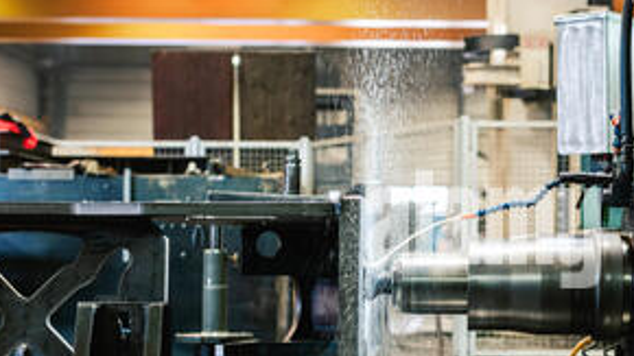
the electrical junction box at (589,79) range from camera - 103 inches
